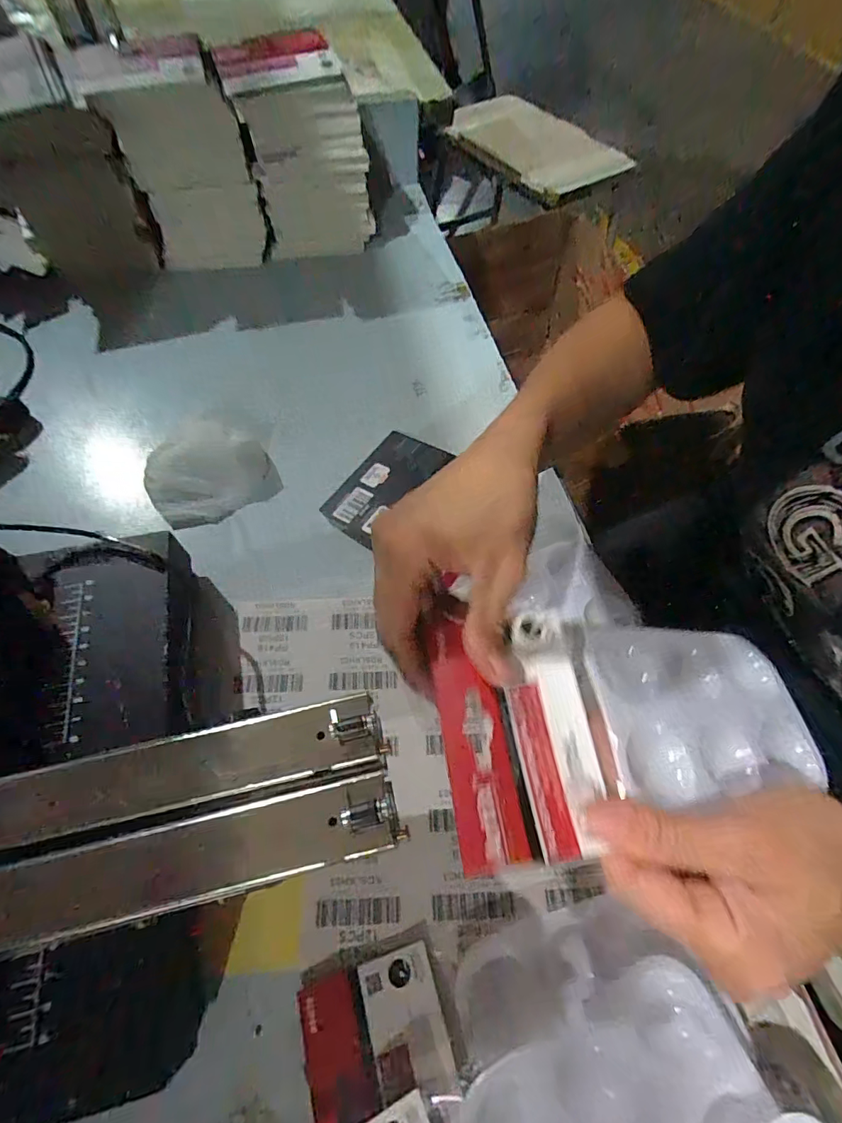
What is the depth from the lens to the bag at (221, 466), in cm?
36.4
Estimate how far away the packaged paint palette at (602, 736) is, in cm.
22.3
